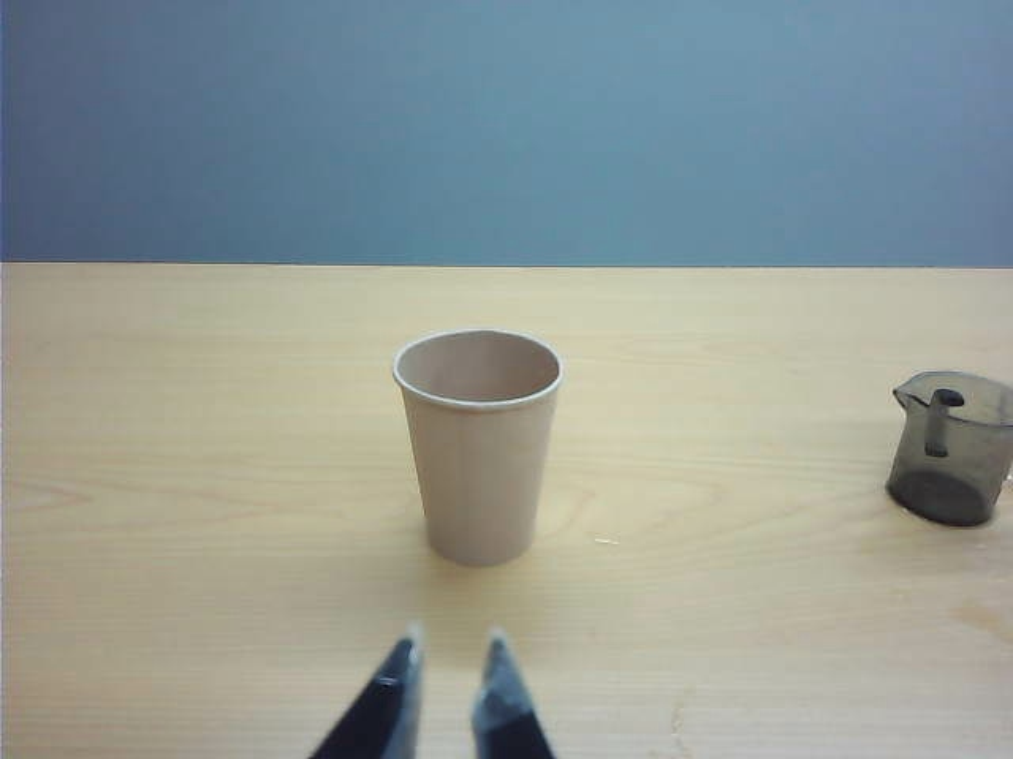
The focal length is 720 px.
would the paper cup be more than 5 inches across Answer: no
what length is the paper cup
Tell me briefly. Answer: Roughly 4.3 inches at its longest.
